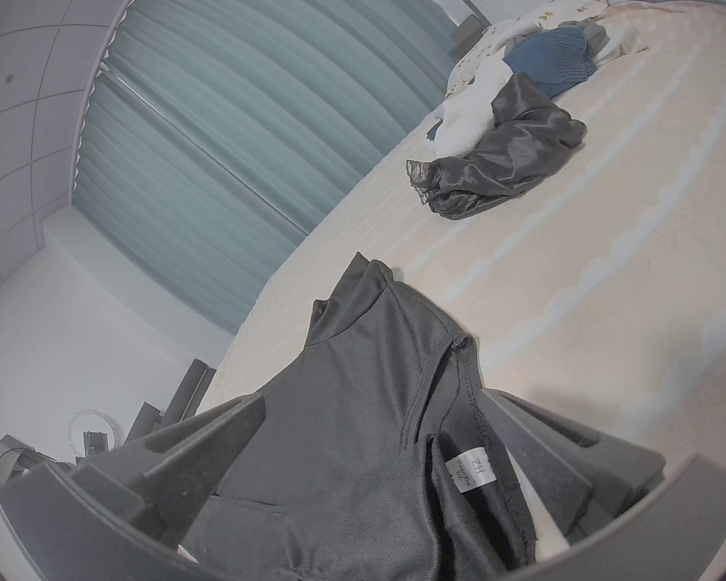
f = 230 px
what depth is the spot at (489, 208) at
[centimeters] Approx. 22.3 centimeters
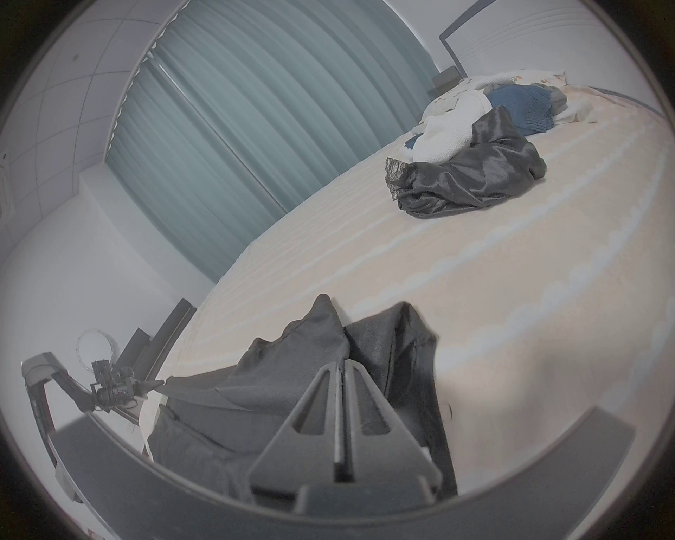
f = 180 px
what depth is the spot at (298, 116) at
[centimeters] Approx. 107.7 centimeters
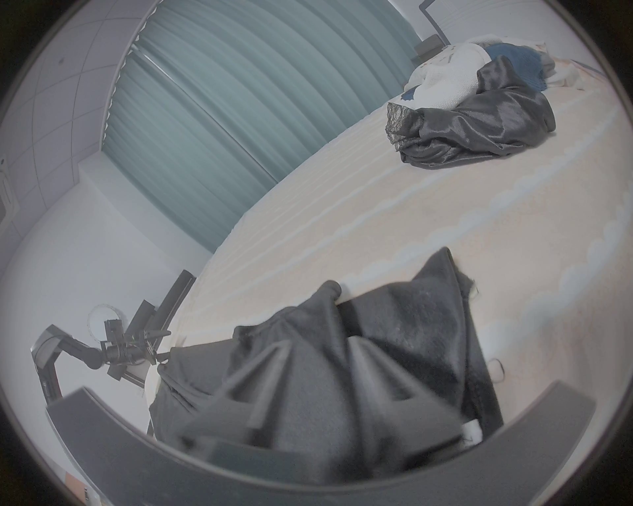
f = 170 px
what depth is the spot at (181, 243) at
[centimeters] Approx. 198.5 centimeters
